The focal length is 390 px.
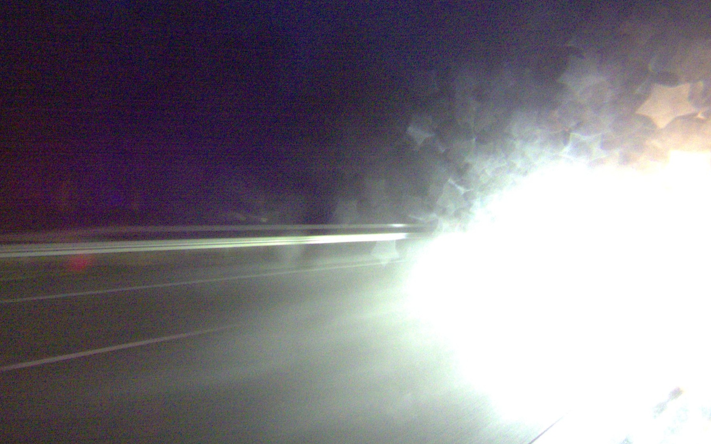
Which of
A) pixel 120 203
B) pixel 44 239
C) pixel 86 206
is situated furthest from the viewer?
pixel 120 203

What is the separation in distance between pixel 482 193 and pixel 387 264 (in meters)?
50.5

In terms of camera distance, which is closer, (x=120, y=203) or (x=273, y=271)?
(x=273, y=271)

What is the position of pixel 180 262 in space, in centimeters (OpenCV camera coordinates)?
(-546, 121, 1212)

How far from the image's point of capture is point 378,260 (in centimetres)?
1301

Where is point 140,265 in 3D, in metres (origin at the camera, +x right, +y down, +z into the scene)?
(-6.22, 1.21, 11.20)

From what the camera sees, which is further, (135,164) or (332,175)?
(332,175)

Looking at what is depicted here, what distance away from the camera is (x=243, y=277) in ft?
30.8

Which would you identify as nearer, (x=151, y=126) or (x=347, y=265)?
(x=347, y=265)

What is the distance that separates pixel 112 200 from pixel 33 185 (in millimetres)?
3748

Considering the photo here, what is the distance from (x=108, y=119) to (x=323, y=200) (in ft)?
80.2

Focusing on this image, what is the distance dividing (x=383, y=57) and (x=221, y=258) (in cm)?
1256

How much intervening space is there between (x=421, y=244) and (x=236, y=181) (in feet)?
54.8

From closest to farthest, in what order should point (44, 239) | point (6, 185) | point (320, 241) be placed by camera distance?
point (44, 239) → point (320, 241) → point (6, 185)

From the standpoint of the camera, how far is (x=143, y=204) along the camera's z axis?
23.0 meters

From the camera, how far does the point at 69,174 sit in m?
20.5

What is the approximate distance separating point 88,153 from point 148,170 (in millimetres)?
6654

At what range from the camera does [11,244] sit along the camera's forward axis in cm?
913

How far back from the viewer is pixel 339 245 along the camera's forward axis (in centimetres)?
1844

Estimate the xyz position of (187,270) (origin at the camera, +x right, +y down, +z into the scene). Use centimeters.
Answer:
(-452, 126, 1042)

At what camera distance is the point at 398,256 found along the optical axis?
14387 millimetres

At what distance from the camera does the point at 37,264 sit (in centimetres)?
1001

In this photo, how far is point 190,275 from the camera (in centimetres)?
950
